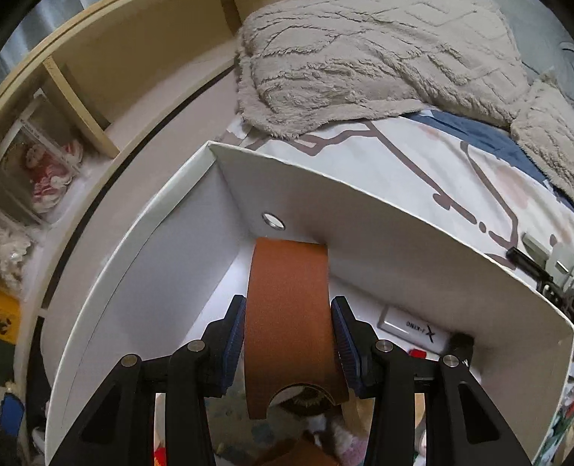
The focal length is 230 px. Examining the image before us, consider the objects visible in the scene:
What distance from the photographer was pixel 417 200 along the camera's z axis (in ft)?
0.708

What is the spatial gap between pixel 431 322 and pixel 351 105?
26.8cm

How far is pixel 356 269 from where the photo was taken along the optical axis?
6.14 inches

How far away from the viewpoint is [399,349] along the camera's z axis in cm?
7.0

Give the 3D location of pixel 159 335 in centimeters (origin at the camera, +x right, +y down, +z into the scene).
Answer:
(-9.7, 7.6, 14.5)

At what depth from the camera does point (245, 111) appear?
257 mm

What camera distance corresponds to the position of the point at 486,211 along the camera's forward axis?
0.638 ft

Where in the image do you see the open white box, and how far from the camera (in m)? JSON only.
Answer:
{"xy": [401, 232], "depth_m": 0.099}

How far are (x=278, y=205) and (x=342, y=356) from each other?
9.4 centimetres

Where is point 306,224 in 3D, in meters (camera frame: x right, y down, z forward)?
(0.012, -0.005, 0.145)

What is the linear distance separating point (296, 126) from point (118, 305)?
26.1 cm

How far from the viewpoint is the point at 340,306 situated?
10.5cm

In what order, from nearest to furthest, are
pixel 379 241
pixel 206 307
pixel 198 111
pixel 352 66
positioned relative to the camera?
pixel 379 241 → pixel 206 307 → pixel 352 66 → pixel 198 111

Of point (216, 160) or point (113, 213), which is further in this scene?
point (113, 213)

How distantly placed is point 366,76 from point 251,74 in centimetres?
17.2

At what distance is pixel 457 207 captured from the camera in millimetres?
206

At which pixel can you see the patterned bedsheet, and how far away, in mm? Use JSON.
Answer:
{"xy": [420, 161], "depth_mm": 237}

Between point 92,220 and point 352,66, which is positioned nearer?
point 352,66

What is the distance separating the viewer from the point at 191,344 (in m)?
0.074
